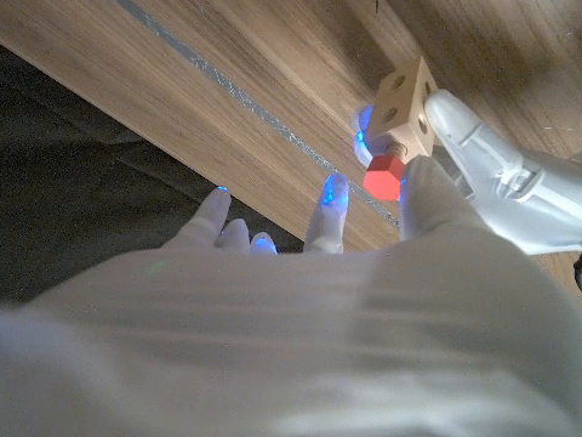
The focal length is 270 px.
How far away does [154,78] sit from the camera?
393 millimetres

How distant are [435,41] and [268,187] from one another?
35.0cm

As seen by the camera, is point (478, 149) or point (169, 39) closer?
point (478, 149)

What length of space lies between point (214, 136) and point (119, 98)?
0.544 feet

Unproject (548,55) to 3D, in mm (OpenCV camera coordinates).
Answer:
(220, -128, 235)

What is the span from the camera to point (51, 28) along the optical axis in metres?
0.377

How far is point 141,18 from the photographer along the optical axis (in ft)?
1.062

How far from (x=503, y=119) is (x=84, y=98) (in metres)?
0.631

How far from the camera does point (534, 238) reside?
18.3 centimetres

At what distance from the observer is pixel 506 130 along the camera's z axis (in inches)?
11.76

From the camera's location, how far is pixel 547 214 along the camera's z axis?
0.170m

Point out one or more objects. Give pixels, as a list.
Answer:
- red-headed screw [382,179]
- wooden block [405,100]

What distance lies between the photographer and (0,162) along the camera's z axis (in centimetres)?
41.6

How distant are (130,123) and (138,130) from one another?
1.7cm

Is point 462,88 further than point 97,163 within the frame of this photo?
No

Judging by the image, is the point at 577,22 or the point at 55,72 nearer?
the point at 577,22

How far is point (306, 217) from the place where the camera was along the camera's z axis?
0.591 m

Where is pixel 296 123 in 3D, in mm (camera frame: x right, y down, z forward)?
(7, -122, 381)
